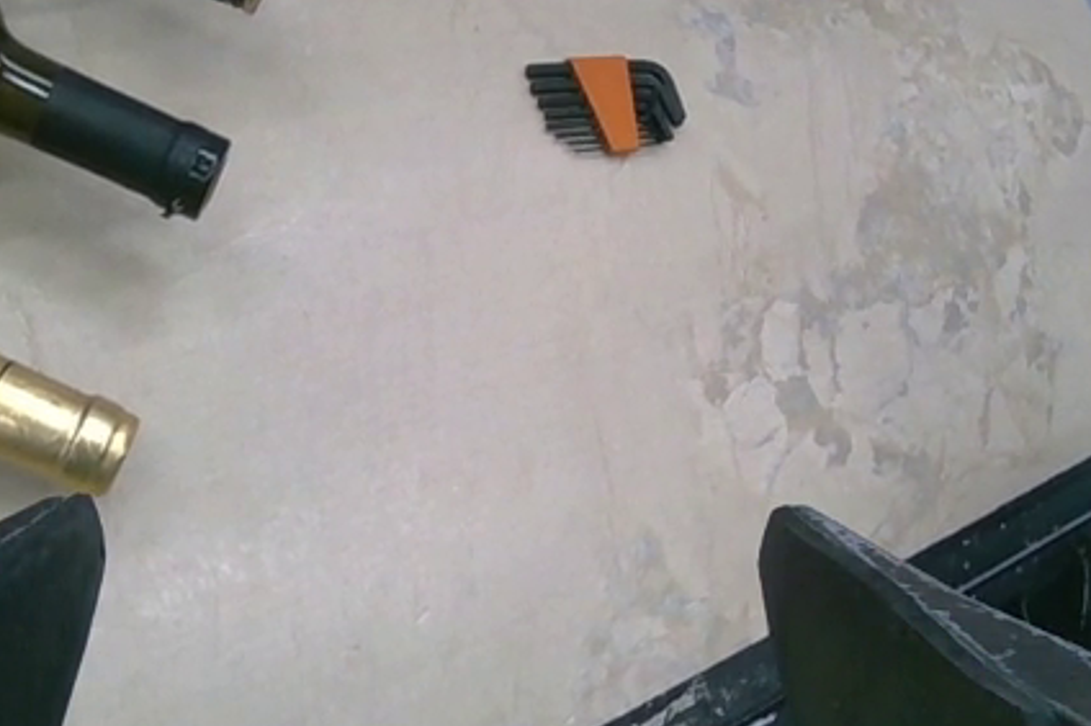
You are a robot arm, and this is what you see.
Verify: width of the black cap at pixel (155,153) > 1 cm? -> yes
Quick question, how long is the black cap at pixel (155,153), in centimetres? Use a full sentence. -> The span of the black cap at pixel (155,153) along its longest direction is 5.6 cm.
What's the distance to the black cap at pixel (155,153) from the camera position, in centimetres? Use a full sentence. -> Seen from the camera, the black cap at pixel (155,153) lies at a depth of 35.1 cm.
